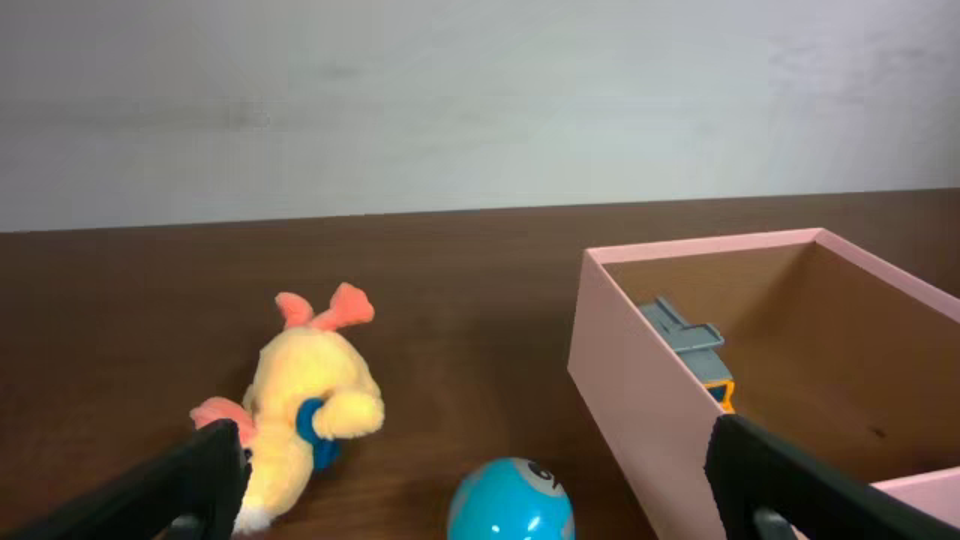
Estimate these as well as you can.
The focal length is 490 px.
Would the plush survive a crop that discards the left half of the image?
no
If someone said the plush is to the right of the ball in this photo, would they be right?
no
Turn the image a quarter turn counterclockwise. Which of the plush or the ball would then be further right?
the ball
